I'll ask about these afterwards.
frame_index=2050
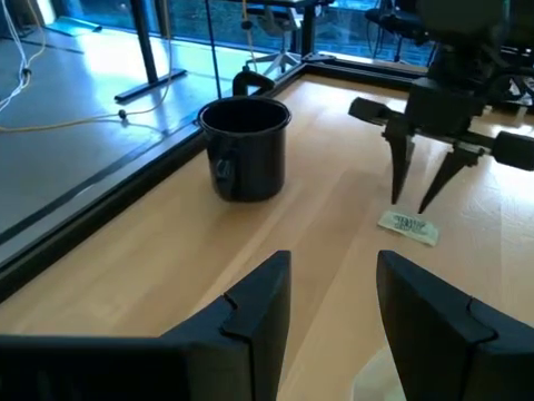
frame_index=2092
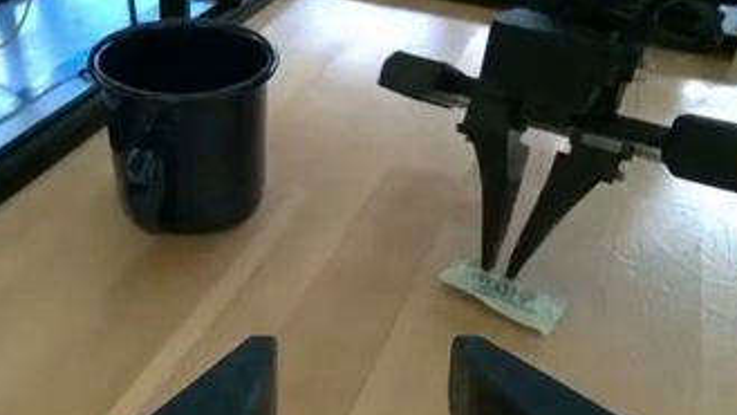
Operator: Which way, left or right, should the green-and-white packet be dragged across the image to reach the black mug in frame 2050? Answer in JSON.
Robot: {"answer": "left"}
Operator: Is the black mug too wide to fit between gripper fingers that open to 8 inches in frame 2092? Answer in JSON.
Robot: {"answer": false}
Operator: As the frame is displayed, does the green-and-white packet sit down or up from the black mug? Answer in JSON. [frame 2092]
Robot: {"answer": "down"}
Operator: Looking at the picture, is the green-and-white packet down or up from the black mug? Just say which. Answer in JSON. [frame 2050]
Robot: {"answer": "down"}
